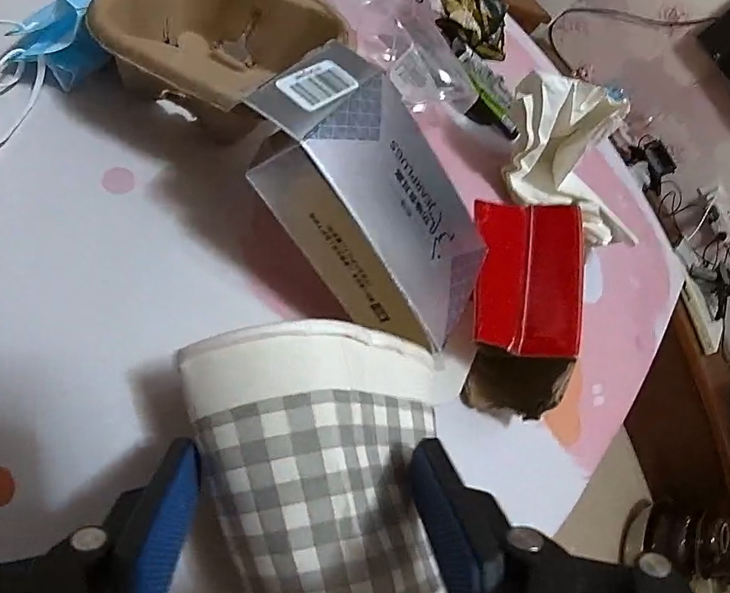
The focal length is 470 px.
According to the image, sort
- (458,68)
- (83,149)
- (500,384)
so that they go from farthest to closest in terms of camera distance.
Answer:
(458,68) > (500,384) > (83,149)

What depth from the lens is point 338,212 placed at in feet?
0.429

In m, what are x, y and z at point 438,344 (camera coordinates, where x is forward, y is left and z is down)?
(0.157, -0.025, 0.016)

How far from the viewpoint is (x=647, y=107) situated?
4.052ft

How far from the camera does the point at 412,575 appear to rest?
9.6 cm

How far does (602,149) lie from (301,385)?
0.414m

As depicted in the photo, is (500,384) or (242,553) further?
(500,384)

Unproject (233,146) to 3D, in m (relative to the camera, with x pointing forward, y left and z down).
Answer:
(0.178, 0.052, -0.062)

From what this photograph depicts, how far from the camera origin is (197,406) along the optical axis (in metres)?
0.103

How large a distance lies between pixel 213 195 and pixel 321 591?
0.449 ft

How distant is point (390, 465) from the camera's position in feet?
0.355

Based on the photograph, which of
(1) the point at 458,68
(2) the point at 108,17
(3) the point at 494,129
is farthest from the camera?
(3) the point at 494,129

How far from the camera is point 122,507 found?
7.6 cm

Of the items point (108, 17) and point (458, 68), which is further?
point (458, 68)

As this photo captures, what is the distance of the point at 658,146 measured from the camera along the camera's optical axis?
3.825 ft

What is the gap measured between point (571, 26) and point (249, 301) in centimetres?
166.1

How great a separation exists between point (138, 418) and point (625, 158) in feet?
4.985

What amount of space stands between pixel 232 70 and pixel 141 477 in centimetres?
17.6

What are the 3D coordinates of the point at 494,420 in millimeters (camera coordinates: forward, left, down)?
(193, -57, 52)

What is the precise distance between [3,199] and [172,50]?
0.254 ft

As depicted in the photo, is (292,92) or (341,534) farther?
(292,92)

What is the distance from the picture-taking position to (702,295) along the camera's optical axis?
1136 mm

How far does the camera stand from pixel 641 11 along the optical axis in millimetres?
1096
